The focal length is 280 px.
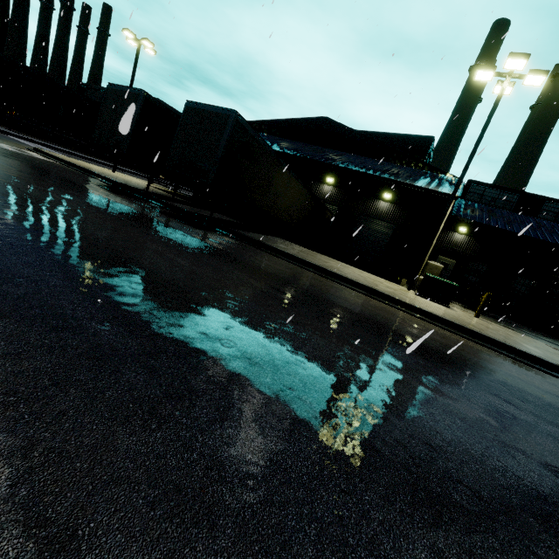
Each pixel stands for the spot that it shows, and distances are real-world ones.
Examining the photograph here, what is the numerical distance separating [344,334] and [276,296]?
5.29 ft

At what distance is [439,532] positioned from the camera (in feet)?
6.17

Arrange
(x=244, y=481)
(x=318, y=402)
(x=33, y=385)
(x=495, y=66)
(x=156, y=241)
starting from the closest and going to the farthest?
1. (x=244, y=481)
2. (x=33, y=385)
3. (x=318, y=402)
4. (x=156, y=241)
5. (x=495, y=66)

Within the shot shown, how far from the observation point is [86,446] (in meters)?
1.63

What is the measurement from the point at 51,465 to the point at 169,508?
26.2 inches

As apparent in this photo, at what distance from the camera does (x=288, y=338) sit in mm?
4055

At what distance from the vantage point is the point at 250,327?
397cm

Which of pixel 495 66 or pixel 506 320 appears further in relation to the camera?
pixel 506 320

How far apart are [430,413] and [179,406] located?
2.93m

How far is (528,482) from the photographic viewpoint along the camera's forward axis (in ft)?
8.98

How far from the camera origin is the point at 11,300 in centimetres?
269

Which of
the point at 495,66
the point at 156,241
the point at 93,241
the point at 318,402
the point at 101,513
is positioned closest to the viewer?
the point at 101,513

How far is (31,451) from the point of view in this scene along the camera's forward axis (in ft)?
4.94

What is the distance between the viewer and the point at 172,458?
174 cm

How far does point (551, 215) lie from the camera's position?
24938 millimetres

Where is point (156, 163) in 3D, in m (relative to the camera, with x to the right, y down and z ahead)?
(-6.13, -5.78, 13.96)

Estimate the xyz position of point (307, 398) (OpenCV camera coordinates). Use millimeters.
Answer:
(286, 1200, 2812)

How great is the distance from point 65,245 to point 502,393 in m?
7.85

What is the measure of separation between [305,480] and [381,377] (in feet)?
7.57

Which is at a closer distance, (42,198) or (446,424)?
(446,424)

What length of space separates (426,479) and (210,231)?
10710 millimetres

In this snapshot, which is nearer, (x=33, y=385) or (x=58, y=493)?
(x=58, y=493)

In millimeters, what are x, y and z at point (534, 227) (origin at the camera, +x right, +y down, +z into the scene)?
(18810, -3826, 20578)
